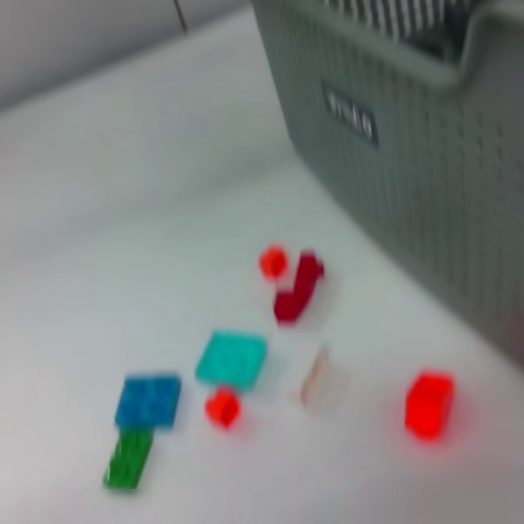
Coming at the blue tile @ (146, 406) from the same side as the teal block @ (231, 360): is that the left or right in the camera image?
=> Right
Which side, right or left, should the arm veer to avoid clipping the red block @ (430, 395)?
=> Left
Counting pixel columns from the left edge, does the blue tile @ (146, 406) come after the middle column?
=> No
